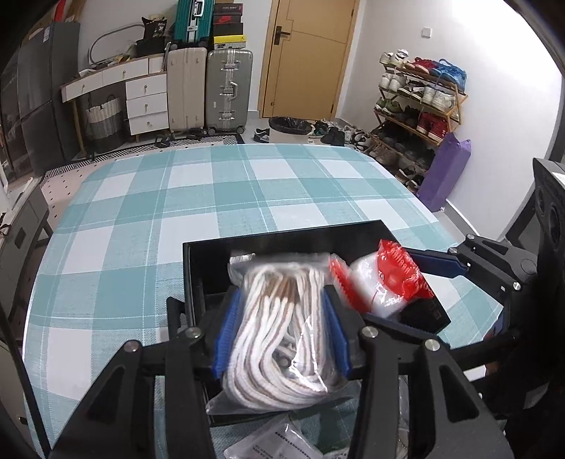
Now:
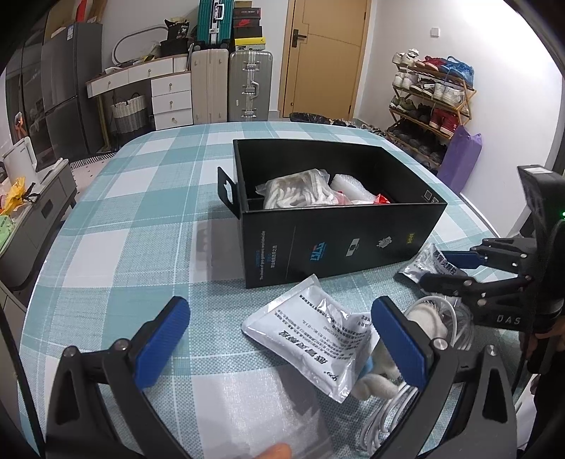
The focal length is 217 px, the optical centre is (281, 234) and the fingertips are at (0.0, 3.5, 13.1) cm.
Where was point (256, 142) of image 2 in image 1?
[217, 243]
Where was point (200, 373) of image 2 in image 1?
out of view
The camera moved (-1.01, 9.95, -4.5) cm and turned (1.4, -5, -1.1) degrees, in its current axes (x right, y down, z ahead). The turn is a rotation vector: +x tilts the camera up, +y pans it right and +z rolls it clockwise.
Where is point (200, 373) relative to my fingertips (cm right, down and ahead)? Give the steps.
In image 1: out of view, so can't triangulate
Estimated depth ≈ 11.1 cm
Right of the camera ≈ -5.2 cm
Down from the camera ≈ 8.9 cm
From the fingertips = (right, down, depth) - fingertips = (-5.2, 8.9, 11.1) - (0.0, 3.5, 13.1) = (-5.2, 5.4, -2.0) cm
Between the fingers? no
